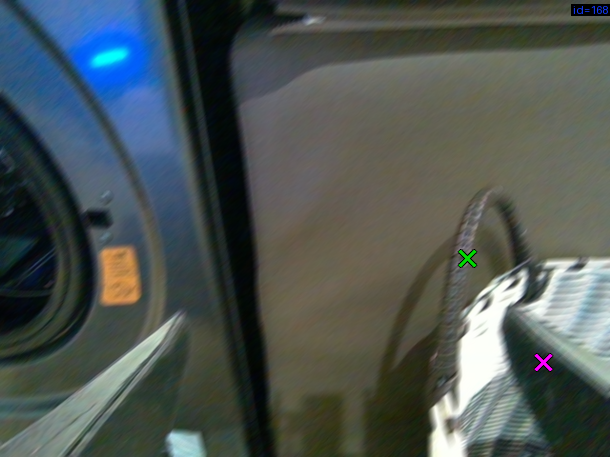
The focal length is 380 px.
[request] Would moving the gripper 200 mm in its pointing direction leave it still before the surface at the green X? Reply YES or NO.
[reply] NO.
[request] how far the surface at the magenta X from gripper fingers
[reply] ~49 mm.
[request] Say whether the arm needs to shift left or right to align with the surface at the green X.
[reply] Right.
